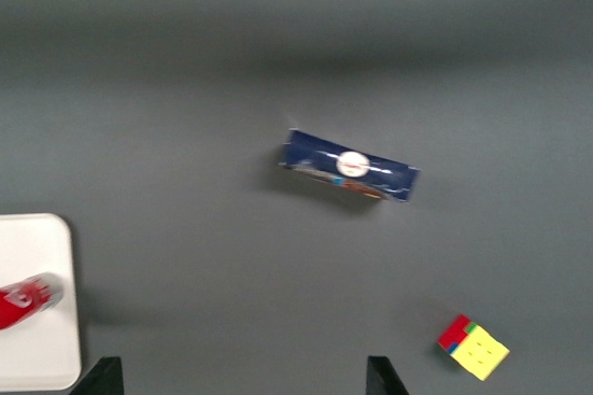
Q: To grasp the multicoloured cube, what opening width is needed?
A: about 0.054 metres
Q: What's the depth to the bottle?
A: about 0.506 metres
